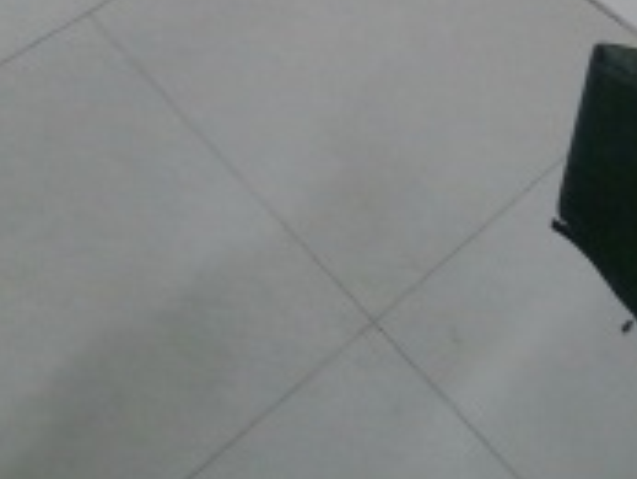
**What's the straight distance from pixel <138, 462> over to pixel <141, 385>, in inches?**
0.5 in

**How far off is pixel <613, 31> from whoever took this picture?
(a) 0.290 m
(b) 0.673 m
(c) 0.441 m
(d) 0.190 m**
d

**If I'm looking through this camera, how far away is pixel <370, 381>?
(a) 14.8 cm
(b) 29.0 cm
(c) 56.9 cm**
a

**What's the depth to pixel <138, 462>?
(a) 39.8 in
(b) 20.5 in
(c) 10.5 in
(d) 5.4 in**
d

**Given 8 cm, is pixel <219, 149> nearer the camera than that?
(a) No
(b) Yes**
a

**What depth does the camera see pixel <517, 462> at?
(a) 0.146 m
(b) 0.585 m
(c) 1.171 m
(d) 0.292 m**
a

